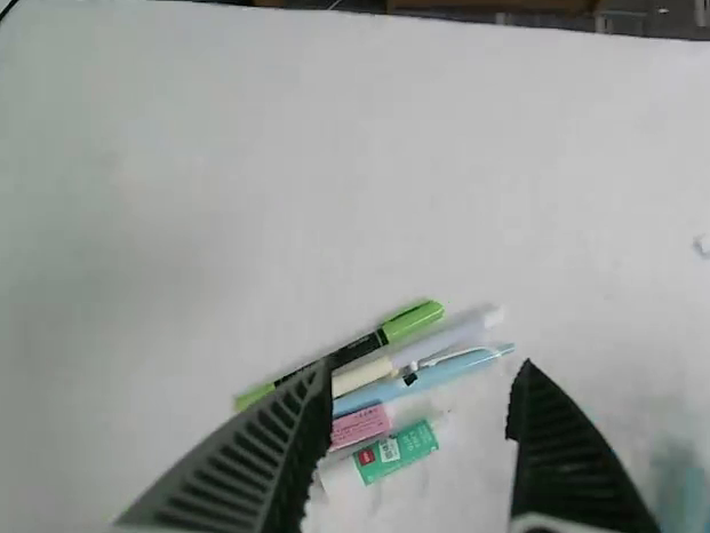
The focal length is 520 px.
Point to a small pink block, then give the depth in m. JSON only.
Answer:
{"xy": [359, 428], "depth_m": 0.300}

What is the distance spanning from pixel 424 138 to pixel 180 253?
193 millimetres

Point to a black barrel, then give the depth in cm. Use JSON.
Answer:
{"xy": [355, 349], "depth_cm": 31.8}

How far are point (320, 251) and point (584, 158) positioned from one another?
19.6cm

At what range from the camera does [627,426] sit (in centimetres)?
31.0

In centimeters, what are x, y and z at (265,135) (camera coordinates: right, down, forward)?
(-6.7, -9.8, 38.6)

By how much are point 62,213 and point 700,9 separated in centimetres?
169.1

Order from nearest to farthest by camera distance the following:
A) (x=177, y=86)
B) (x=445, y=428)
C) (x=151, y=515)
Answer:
(x=151, y=515), (x=445, y=428), (x=177, y=86)

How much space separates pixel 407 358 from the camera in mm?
319

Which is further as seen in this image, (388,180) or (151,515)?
(388,180)

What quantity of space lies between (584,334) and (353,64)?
0.258 meters

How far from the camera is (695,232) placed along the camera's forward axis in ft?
1.125

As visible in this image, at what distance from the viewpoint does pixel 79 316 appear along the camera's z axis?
35.2cm

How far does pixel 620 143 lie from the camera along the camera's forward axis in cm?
36.6

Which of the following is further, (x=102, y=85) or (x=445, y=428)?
(x=102, y=85)

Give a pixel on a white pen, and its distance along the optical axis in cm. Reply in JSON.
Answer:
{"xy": [461, 331], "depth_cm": 32.4}

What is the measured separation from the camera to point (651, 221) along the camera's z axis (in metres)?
0.347

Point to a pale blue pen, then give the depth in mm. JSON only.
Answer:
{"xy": [448, 367], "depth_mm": 319}

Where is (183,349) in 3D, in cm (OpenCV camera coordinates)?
(-11.0, 5.3, 33.3)

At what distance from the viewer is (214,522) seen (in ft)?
0.266

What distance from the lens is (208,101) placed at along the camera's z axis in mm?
400
